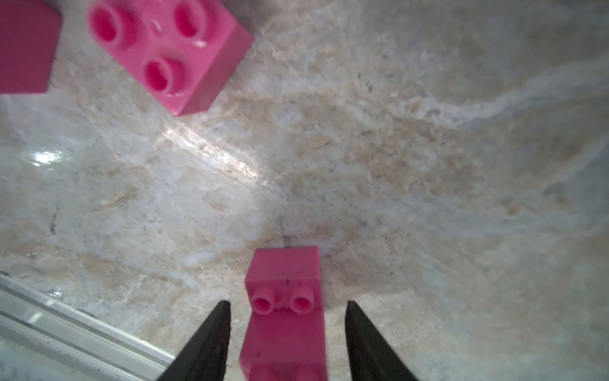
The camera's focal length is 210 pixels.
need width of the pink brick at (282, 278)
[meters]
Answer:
0.031
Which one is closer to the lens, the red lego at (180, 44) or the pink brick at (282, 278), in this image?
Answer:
red lego
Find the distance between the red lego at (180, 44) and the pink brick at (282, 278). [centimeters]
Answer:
7.9
